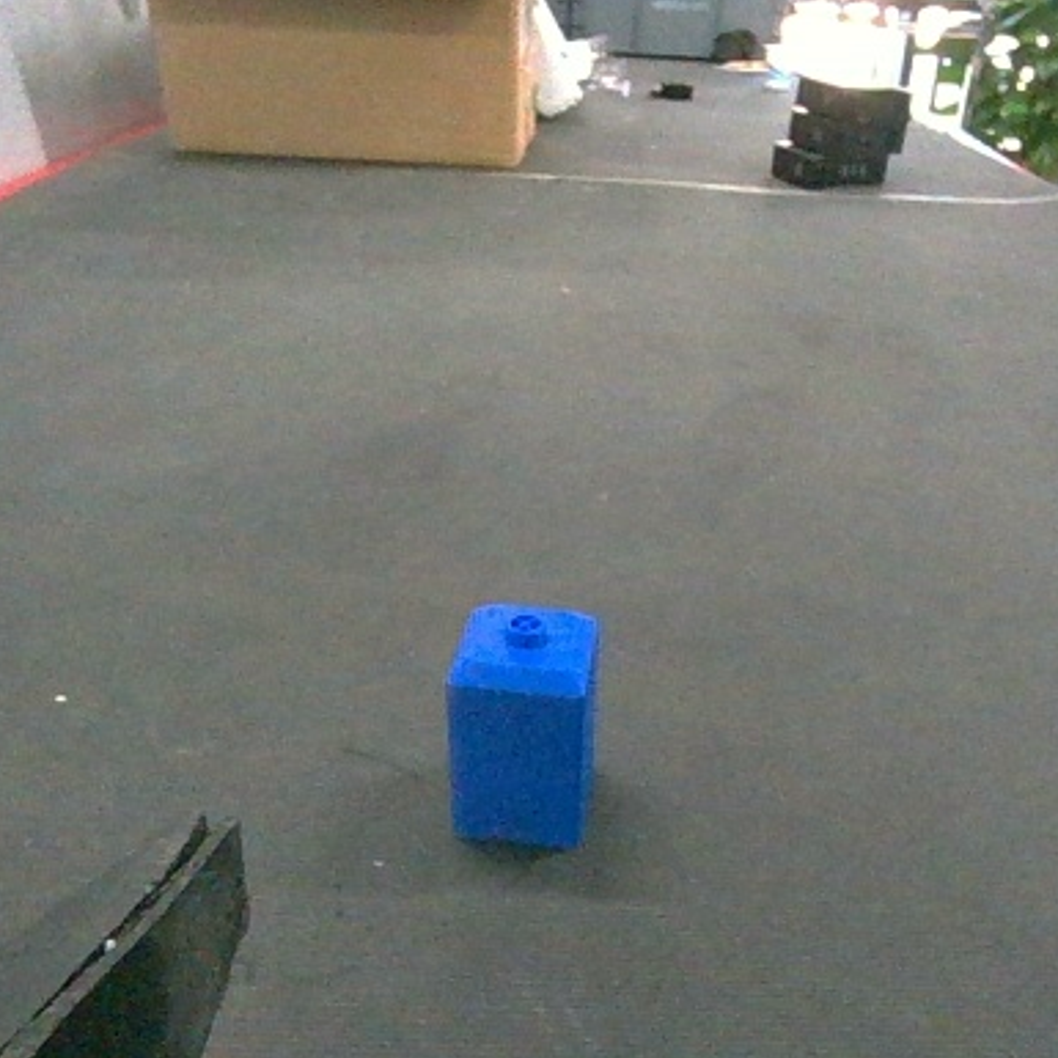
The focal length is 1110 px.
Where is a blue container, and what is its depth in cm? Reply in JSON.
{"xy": [520, 691], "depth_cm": 35.0}
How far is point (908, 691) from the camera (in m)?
0.48
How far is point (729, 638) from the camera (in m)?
0.51
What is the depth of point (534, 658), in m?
0.36
